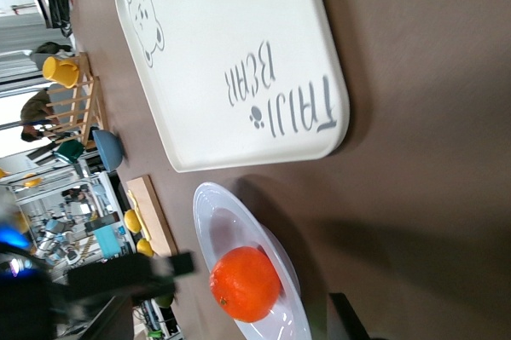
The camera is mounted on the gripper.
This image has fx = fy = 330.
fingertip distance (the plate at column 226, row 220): 20.7 cm
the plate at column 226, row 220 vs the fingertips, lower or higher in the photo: higher
